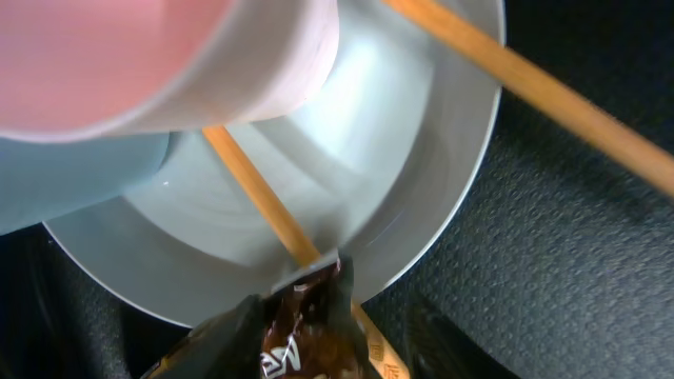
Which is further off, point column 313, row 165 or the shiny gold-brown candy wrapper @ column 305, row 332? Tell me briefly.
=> Point column 313, row 165 lies farther out.
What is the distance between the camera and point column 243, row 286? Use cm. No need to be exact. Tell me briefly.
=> About 14cm from the camera.
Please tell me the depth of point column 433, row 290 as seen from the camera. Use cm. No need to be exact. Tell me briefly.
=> I'd estimate 13cm.
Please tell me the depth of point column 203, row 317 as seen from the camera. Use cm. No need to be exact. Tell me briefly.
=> It's about 14cm away.
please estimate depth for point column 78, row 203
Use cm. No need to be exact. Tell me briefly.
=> It's about 11cm away.
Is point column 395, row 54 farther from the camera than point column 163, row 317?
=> no
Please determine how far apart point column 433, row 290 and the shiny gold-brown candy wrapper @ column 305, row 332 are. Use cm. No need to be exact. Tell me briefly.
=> I'd say 6cm.
